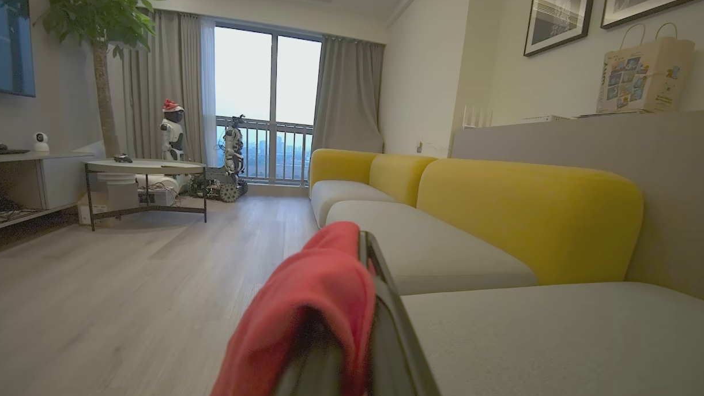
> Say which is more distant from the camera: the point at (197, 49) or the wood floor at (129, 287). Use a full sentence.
Of the pair the point at (197, 49) and the wood floor at (129, 287), the one farther out is the point at (197, 49).
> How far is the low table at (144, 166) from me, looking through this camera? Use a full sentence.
Along the camera's viewing axis, the low table at (144, 166) is 2.027 metres out.
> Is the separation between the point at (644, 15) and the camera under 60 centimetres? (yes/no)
No
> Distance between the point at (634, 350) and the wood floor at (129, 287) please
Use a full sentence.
The vector from the point at (634, 350) to the wood floor at (129, 287) has a length of 1.714 metres.
